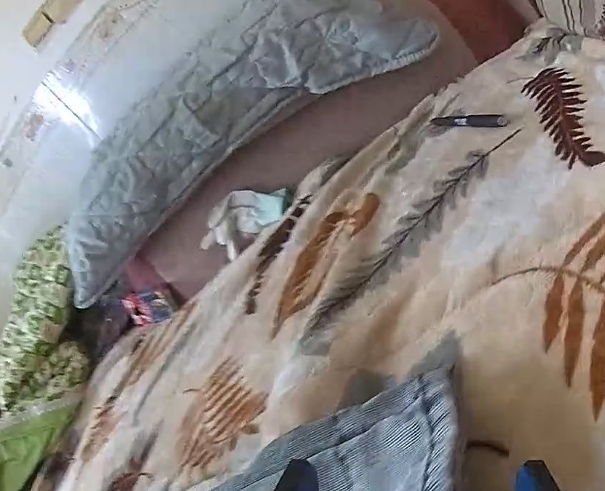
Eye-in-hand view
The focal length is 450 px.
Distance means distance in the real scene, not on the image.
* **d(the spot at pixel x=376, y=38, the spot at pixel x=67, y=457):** 34.0 inches
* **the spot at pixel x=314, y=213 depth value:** 20.9 inches
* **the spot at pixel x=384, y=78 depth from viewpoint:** 24.9 inches
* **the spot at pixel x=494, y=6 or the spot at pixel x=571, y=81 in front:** The spot at pixel x=571, y=81
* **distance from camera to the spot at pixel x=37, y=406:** 28.9 inches
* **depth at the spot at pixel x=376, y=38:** 21.5 inches
